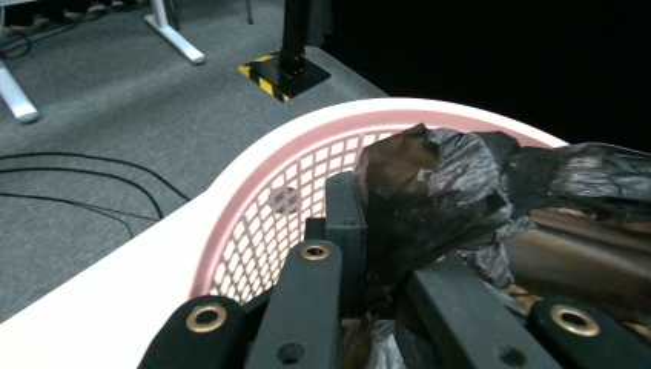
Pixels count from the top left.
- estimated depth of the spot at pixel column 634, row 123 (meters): 0.930
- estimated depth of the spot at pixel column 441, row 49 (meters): 1.265
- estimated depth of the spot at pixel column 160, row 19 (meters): 1.793
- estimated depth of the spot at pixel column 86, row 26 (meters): 1.772
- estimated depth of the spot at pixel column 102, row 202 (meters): 1.140
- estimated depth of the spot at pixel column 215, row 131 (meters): 1.436
